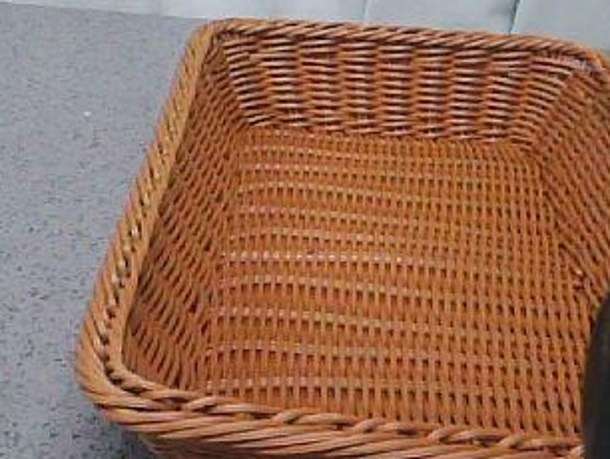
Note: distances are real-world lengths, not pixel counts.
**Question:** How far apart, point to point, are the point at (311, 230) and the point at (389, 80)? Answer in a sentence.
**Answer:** The segment joining the point at (311, 230) and the point at (389, 80) has a length of 13.2 centimetres.

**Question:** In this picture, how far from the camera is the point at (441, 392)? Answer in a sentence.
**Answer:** The z-distance from the camera to the point at (441, 392) is 39.6 centimetres.

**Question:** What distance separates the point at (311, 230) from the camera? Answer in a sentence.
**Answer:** Along the camera's viewing axis, the point at (311, 230) is 48.8 centimetres out.

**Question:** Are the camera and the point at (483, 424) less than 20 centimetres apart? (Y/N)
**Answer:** N

